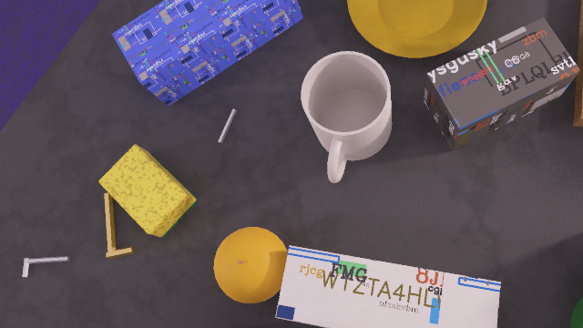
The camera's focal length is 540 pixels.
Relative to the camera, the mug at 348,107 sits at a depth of 23.6 inches.
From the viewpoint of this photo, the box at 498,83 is 19.5 inches away.
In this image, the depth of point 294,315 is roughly 19.4 inches.
